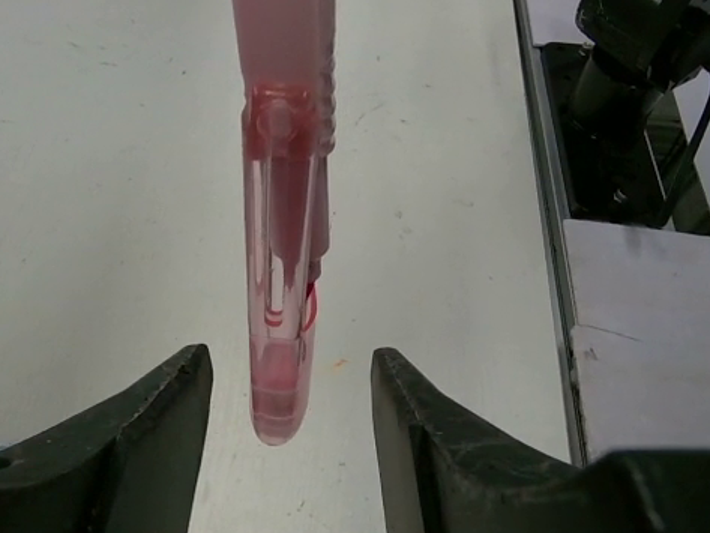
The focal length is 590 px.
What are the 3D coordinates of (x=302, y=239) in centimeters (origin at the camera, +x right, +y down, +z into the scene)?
(-0.8, -0.4, 9.4)

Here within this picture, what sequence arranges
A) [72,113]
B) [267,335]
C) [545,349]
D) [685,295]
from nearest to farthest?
1. [267,335]
2. [545,349]
3. [685,295]
4. [72,113]

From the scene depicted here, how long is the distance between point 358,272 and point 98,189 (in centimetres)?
20.6

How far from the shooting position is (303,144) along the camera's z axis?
3.32 inches

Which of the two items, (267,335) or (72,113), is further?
(72,113)

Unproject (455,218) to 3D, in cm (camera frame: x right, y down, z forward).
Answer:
(7.4, -3.5, 44.7)

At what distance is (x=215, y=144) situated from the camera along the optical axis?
469mm

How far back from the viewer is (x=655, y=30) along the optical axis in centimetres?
39.0

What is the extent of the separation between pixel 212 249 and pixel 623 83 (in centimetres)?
32.4

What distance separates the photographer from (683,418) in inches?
14.61

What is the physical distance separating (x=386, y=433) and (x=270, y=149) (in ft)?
0.208

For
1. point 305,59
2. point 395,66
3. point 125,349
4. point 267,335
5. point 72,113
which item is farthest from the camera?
point 395,66

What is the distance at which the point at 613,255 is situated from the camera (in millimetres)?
437

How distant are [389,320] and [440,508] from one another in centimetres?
32.3

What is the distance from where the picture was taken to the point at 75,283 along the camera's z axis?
387 mm

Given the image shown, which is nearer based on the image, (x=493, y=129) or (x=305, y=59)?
(x=305, y=59)

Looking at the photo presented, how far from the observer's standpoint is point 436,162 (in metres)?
0.477

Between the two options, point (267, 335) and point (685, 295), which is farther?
point (685, 295)

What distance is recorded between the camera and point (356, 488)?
33.0 cm

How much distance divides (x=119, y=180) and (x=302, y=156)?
397 millimetres

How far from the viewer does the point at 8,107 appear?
18.64 inches

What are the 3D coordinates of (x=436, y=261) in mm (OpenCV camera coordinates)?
(57, -3, 423)

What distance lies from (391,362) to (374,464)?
0.751 ft
